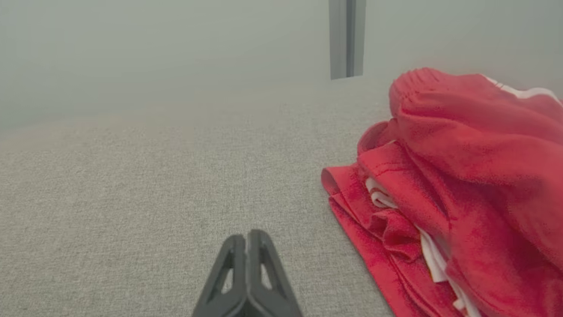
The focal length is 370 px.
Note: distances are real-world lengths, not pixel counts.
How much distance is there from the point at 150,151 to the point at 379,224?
0.705 ft

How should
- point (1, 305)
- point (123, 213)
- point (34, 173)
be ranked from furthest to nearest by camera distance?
point (34, 173) > point (123, 213) > point (1, 305)

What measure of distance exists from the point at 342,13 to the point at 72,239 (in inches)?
24.12

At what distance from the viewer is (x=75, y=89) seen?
71.2 cm

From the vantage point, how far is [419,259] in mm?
209

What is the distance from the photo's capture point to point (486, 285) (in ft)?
0.565

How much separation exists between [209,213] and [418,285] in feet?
0.446

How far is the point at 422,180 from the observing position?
221mm

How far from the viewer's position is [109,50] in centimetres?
68.0

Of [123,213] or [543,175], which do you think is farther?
[123,213]

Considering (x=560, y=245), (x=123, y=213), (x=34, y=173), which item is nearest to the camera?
(x=560, y=245)

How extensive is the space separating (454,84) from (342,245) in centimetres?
10.9

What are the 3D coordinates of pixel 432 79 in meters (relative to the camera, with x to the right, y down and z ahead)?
(0.083, -0.043, 0.218)

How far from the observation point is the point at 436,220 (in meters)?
0.199

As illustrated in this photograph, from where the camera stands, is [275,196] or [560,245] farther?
[275,196]

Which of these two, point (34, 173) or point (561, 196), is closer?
point (561, 196)

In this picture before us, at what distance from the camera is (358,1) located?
688 mm

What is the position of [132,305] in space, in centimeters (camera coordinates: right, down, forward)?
(-8.4, 8.3, 19.5)

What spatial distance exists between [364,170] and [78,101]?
0.696 metres

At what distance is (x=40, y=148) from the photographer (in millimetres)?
372

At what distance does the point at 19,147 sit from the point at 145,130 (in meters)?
0.150

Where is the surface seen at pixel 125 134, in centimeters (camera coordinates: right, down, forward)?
(-16.3, -2.5, 37.1)

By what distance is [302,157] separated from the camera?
0.297m
